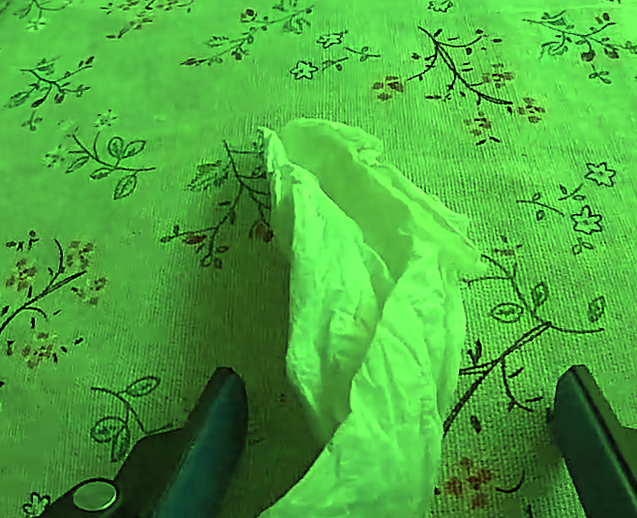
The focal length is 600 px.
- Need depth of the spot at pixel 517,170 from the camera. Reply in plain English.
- The range from the camera to the spot at pixel 517,170 is 6.1 inches.
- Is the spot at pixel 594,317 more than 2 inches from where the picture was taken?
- Yes
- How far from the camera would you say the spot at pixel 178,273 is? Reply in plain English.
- The distance from the camera to the spot at pixel 178,273 comes out to 5.9 inches.
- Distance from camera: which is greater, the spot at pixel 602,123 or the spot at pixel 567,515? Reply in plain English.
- Out of the spot at pixel 602,123 and the spot at pixel 567,515, the one further from the camera is the spot at pixel 602,123.
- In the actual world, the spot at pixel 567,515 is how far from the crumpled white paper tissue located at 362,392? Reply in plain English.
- The direct distance between the spot at pixel 567,515 and the crumpled white paper tissue located at 362,392 works out to 2.0 inches.
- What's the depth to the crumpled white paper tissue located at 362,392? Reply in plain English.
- The z-distance from the camera to the crumpled white paper tissue located at 362,392 is 3.7 inches.
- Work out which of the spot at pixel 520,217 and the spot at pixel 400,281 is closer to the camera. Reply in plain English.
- Measured from the camera, the closer of the spot at pixel 520,217 and the spot at pixel 400,281 is the spot at pixel 400,281.
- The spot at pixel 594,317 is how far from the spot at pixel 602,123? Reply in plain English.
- In the real scene, the spot at pixel 602,123 and the spot at pixel 594,317 are separated by 2.6 inches, point to point.
